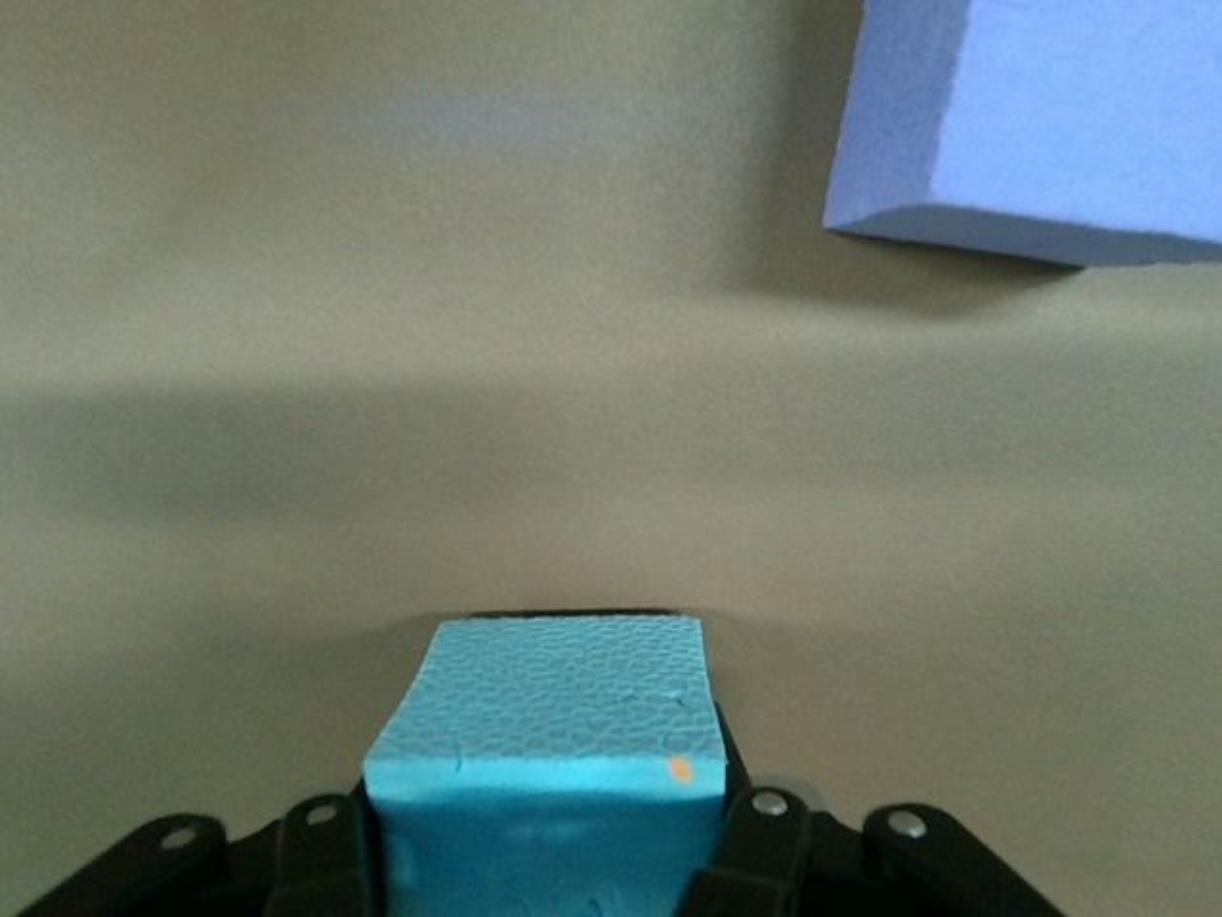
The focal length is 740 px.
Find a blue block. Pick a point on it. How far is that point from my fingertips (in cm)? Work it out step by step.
Where the fingertips would meet: pixel (566, 730), depth ≈ 16.4 cm
Blue block: pixel (545, 772), depth ≈ 11.3 cm
Ahead = object depth - fingertip depth = 11.3 - 16.4 = -5.1 cm
Right of the fingertips ≈ 0.0 cm
Down from the fingertips ≈ -1.2 cm
Total distance = sqrt(ahead^2 + right^2 + down^2) = sqrt((-5.1)^2 + 0.0^2 + (-1.2)^2) = 5.2 cm
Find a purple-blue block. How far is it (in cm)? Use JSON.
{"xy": [1037, 128], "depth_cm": 9.6}
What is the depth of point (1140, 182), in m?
0.098
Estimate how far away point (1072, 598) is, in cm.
17.6
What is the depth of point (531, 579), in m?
0.176
